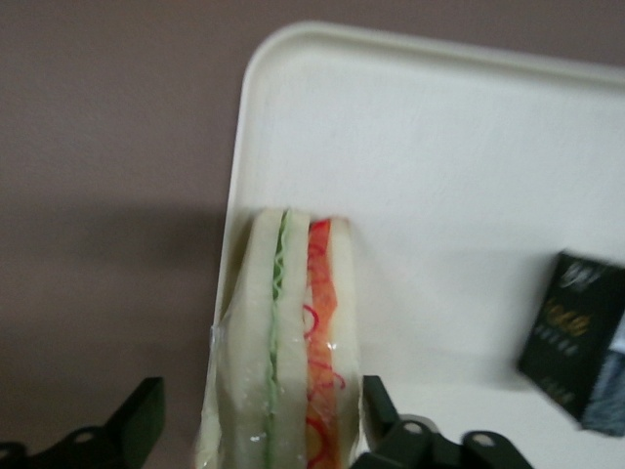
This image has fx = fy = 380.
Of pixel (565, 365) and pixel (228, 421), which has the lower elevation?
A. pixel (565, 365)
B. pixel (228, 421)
A
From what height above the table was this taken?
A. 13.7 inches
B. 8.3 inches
B
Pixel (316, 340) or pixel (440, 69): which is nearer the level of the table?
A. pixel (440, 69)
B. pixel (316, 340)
A
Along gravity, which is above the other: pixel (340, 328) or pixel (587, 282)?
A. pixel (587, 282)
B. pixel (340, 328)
B
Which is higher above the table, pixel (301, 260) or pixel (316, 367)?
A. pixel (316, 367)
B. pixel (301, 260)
A
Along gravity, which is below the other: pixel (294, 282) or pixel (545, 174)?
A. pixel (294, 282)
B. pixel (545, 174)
B
